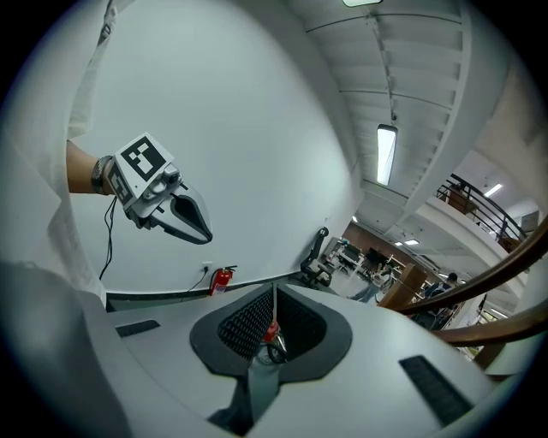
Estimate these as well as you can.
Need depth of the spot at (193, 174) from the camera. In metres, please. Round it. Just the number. 0.6
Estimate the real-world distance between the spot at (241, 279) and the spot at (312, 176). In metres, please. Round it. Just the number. 1.4
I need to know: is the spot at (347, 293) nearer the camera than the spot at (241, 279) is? no
